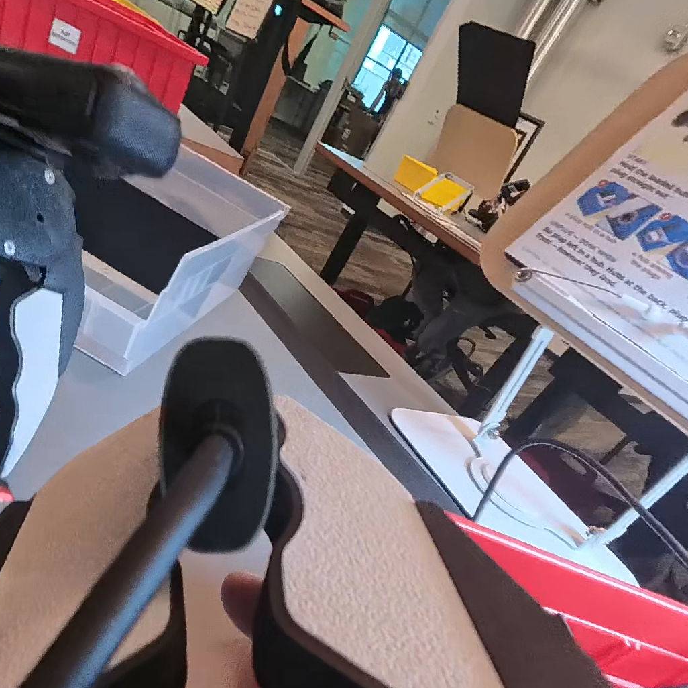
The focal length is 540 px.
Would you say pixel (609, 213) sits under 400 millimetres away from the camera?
No.
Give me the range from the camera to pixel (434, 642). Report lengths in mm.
68 millimetres.
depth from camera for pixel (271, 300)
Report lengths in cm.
64.3 centimetres.
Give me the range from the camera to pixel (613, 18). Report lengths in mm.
5083 millimetres.
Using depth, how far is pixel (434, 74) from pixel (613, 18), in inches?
49.3 inches.
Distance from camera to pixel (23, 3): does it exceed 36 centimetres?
Yes.
